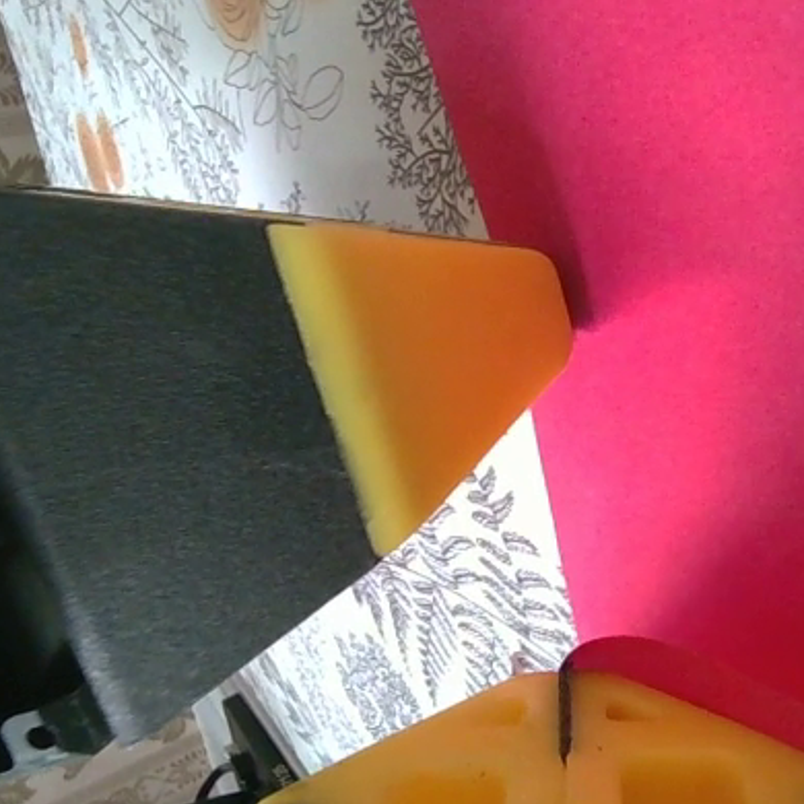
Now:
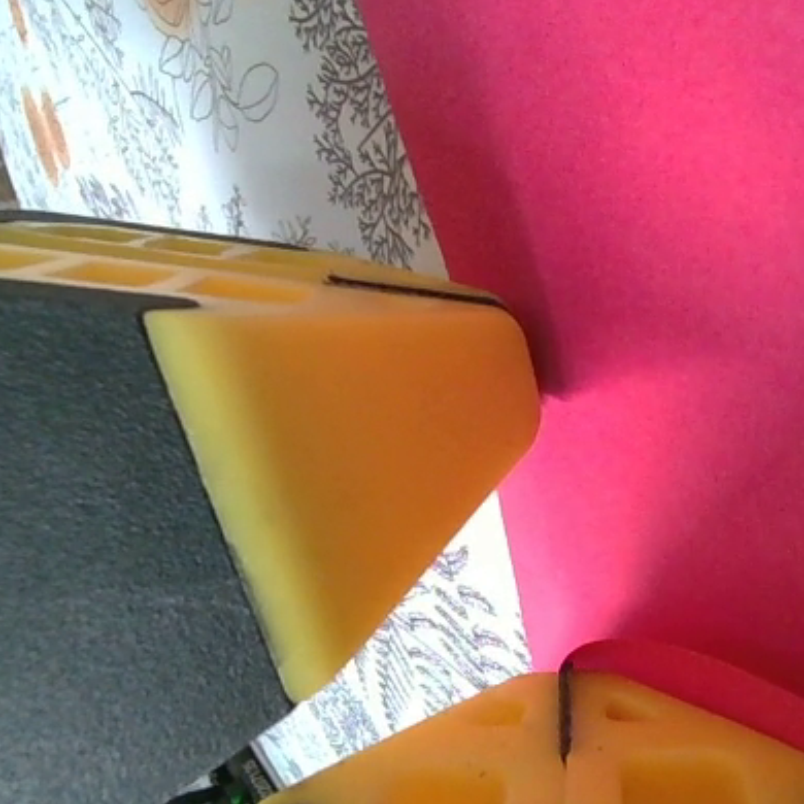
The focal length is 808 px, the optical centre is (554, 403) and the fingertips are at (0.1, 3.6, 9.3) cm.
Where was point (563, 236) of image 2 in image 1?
[591, 190]
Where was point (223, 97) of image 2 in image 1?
[288, 101]
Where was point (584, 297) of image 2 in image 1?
[609, 240]
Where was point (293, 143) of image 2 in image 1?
[355, 135]
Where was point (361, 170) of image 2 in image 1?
[421, 151]
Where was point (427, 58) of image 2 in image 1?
[471, 46]
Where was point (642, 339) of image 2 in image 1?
[660, 271]
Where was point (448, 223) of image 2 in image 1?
[488, 190]
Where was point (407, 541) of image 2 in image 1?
[465, 431]
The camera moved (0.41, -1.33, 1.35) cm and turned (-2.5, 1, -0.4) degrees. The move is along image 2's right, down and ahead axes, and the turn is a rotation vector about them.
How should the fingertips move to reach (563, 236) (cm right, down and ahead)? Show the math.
Same point in image 1: (591, 190)
Lens distortion: small
Without the rotation = (591, 190) rotated by (2.5, -1, 0.4) degrees = (579, 152)
Disparity in y = 152 - 236 = -84 px
Pixels from centre = 152 - 403 = -251 px
Depth = (focal length × move down - pixels from centre × move ahead) / disparity = (808 × (-1.33) - (-251) × 1.35) / (-84) = (-1074.64 - (-338.85)) / (-84) = -735.79 / (-84) = 8.8 cm
Right of the camera = (x - centre x) × depth / focal length = (563 - 554) × 8.8 / 808 = 0.1 cm
Down from the camera = (y - centre y) × depth / focal length = (236 - 403) × 8.8 / 808 = -1.8 cm
From the fingertips = (right, down, depth) - fingertips = (0.1, -1.8, 8.8) - (0.1, 3.6, 9.3) = (0.0, -5.4, -0.5) cm
Would closing now pinch that exact spot? no
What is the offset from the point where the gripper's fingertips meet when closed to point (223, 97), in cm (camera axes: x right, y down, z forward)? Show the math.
Same point in image 1: (288, 101)
Lens distortion: small
Without the rotation = (288, 101) rotated by (2.5, -1, 0.4) degrees = (270, 56)
Disparity in x = 270 - 223 = 47 px
Pixels from centre = 270 - 554 = -284 px
Depth = (focal length × move right - pixels from centre × move ahead) / disparity = (808 × 0.41 - (-284) × 1.35) / 47 = (331.28 - (-383.4)) / 47 = 714.68 / 47 = 15.2 cm
Right of the camera = (x - centre x) × depth / focal length = (223 - 554) × 15.2 / 808 = -6.2 cm
Down from the camera = (y - centre y) × depth / focal length = (97 - 403) × 15.2 / 808 = -5.8 cm
From the fingertips = (right, down, depth) - fingertips = (-6.2, -5.8, 15.2) - (0.1, 3.6, 9.3) = (-6.3, -9.4, 5.9) cm
Would closing now pinch that exact spot? no
